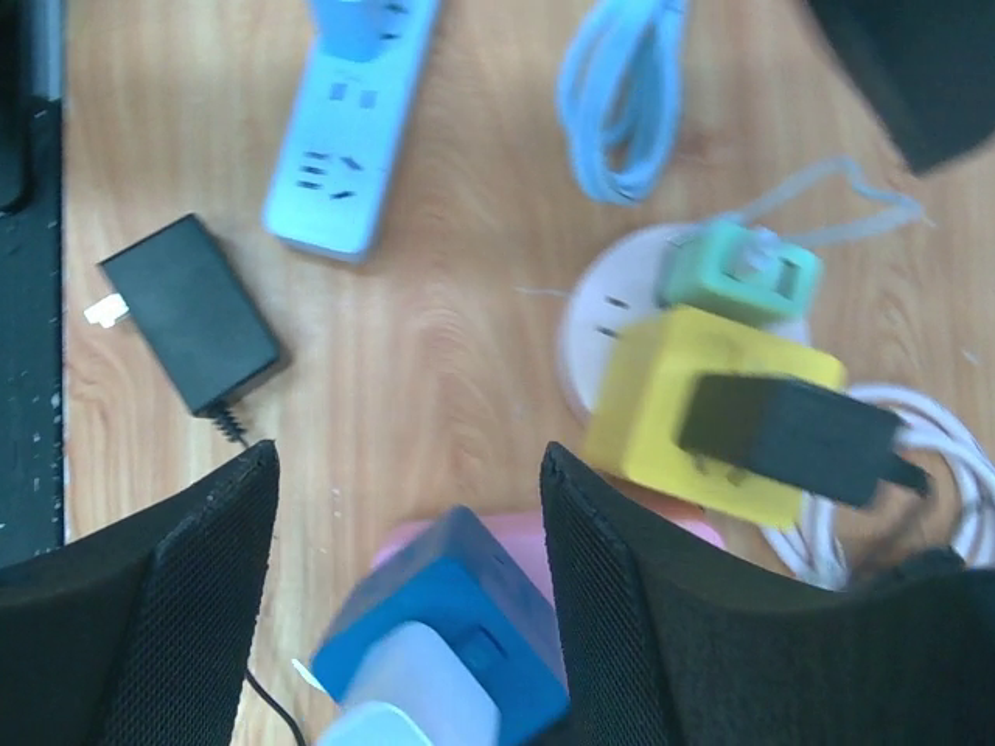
(1) Suppose the black plug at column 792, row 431 and a cup placed at the exact middle of the image trade positions. Which way does the cup travel, right or left?
Solution: right
(2) If the goal is to get the yellow cube at column 681, row 345 nearer the photo's vertical midline, should I tap its left or right side?
Solution: right
(3) Dragging the black plug to the left in the image: away from the centre or toward the centre?
Solution: toward the centre
